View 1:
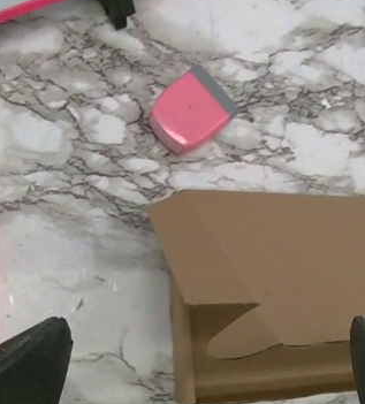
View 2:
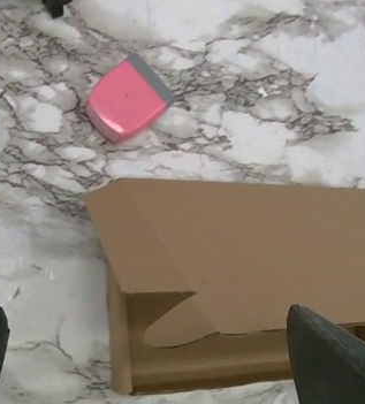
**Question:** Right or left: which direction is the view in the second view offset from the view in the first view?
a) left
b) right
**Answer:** b

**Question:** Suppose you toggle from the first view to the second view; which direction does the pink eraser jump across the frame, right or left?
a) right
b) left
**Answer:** b

